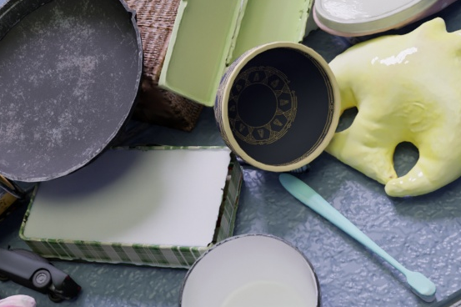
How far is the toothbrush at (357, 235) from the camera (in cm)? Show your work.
Edges: (281, 173), (434, 296)
Actual size parallel to the image plane ≈ 17.0 cm
Size in pixels = √((434 − 281)² + (296 − 173)²) = 196 px
Focal length ≈ 760 px
Depth = focal length × actual size / size in pixels = 760 × 17.0 / 196 = 65.9 cm
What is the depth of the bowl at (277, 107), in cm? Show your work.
Edges: (277, 42), (277, 172)
Actual size parallel to the image plane ≈ 11.8 cm
Size in pixels = 172 − 42 = 130 px
Depth = focal length × actual size / size in pixels = 760 × 11.8 / 130 = 69.0 cm
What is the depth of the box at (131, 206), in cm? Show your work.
Edges: (27, 205), (237, 211)
Actual size parallel to the image plane ≈ 20.2 cm
Size in pixels = √((237 − 27)² + (211 − 205)²) = 210 px
Depth = focal length × actual size / size in pixels = 760 × 20.2 / 210 = 73.1 cm
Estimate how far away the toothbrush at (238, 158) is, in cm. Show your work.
Edges: (123, 145), (304, 173)
Actual size parallel to the image plane ≈ 17.9 cm
Size in pixels = √((304 − 123)² + (173 − 145)²) = 183 px
Depth = focal length × actual size / size in pixels = 760 × 17.9 / 183 = 74.3 cm
